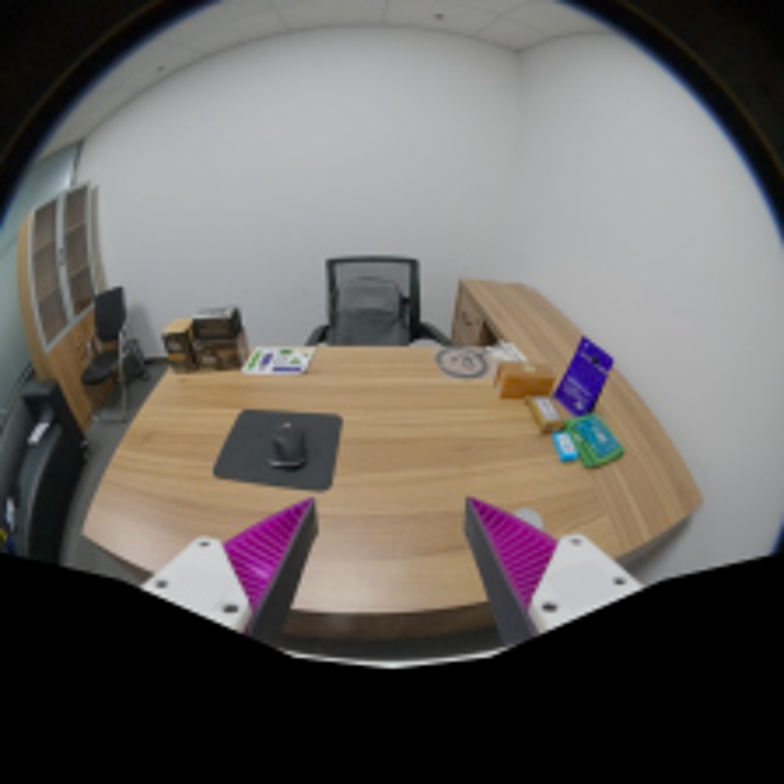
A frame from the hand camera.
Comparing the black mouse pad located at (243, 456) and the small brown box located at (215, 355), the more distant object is the small brown box.
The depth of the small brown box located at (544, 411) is 69 cm.
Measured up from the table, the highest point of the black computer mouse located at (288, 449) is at 5 cm.
